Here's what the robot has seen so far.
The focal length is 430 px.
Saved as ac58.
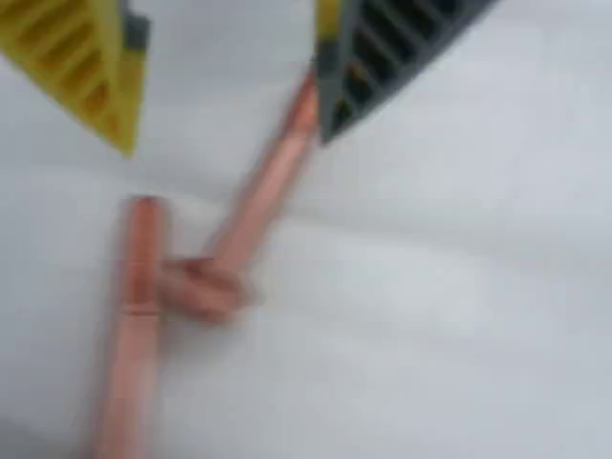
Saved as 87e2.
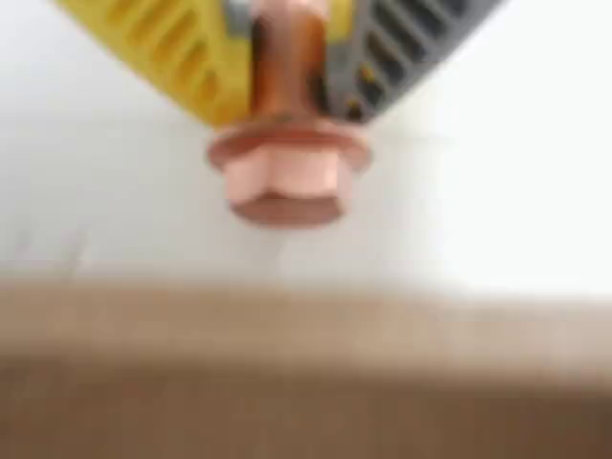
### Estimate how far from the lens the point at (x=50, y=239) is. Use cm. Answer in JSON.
{"result_cm": 11.5}

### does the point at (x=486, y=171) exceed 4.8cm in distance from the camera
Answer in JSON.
{"result": true}

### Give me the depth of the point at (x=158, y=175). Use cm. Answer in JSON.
{"result_cm": 11.2}

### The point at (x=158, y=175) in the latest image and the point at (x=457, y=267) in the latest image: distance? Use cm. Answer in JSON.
{"result_cm": 8.2}

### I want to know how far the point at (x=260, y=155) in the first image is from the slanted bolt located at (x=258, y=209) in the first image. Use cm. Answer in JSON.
{"result_cm": 2.5}

